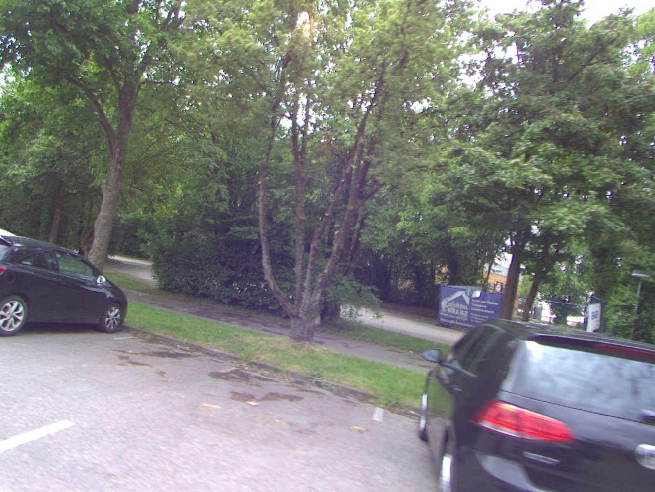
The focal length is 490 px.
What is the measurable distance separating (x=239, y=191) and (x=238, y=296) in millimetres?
3655

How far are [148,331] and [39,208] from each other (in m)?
20.8

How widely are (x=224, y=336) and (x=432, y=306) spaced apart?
78.9 feet

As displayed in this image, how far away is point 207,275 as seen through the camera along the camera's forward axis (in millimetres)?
17643

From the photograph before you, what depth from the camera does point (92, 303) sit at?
8.87 metres

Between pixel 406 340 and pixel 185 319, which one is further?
pixel 406 340

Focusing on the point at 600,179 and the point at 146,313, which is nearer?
the point at 600,179

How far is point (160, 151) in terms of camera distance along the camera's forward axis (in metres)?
21.3

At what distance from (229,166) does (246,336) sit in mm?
9527

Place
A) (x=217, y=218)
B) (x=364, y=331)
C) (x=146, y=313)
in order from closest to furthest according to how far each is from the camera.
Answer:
(x=146, y=313), (x=364, y=331), (x=217, y=218)

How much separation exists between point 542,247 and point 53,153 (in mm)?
17688

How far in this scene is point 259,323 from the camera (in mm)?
14704

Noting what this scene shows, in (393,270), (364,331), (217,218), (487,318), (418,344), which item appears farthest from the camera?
(393,270)

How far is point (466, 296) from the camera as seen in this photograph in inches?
894

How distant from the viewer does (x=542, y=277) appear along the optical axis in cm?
1210

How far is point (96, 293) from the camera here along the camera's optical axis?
8894mm

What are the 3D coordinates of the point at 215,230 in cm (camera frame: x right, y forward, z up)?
(-453, 1957, 59)

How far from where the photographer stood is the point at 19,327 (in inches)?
287

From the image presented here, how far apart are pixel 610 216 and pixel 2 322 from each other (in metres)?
11.2

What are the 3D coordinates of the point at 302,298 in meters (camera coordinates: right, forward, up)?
(-0.53, 10.10, -1.07)

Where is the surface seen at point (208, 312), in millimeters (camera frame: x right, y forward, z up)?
(-3909, 15834, -2088)

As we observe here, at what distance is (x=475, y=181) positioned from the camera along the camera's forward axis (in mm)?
10811

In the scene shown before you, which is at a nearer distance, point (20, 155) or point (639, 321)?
point (639, 321)
